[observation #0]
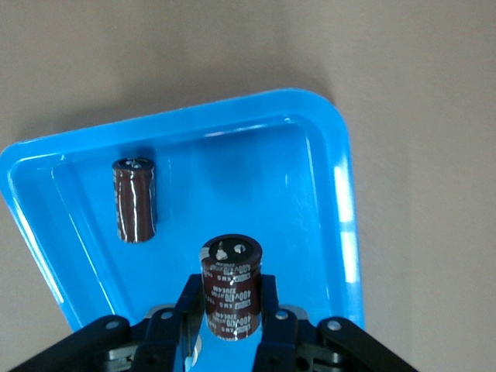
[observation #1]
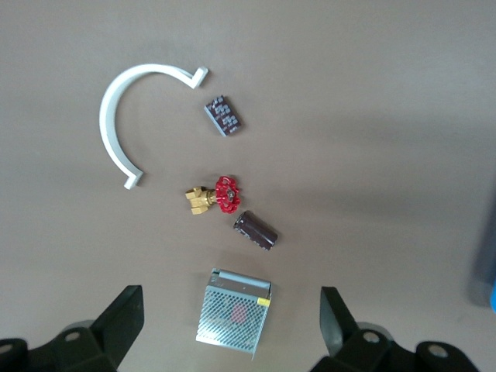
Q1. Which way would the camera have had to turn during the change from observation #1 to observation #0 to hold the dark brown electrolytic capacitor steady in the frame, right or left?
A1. Left.

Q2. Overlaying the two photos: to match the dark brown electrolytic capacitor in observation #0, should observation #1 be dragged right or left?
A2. Left.

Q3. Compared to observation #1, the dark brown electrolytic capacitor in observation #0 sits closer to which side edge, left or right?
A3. Left.

